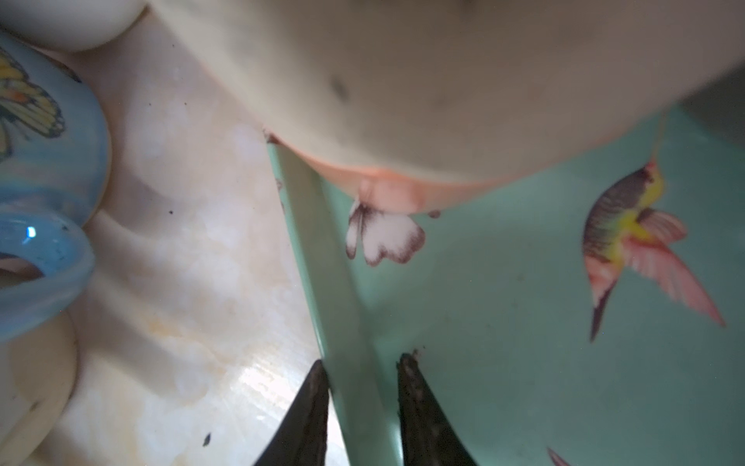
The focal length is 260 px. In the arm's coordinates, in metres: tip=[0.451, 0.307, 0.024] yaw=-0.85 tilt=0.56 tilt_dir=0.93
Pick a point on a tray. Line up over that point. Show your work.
Tray: at (547, 399)
Going straight down, the gripper lands at: (358, 370)
Gap right in the image ~ 0.066 m
Gap up in the image ~ -0.009 m
Image right, in the arm's axes = (cos(yaw), sin(yaw)) = (cos(-0.85), sin(-0.85)) = (0.660, -0.751)
Image up, in the arm's axes = (-sin(yaw), cos(yaw)) = (0.751, 0.660)
Move = gap right * image right + gap up * image up = 0.066 * (0.660, -0.751) + (-0.009) * (0.751, 0.660) = (0.037, -0.056) m
Goal = tip + move = (0.451, 0.307) + (0.037, -0.056) = (0.488, 0.251) m
Distance to move = sqrt(0.037**2 + (-0.056)**2) = 0.067 m
Already lined up (within 0.02 m)? 0.067 >= 0.02, so no
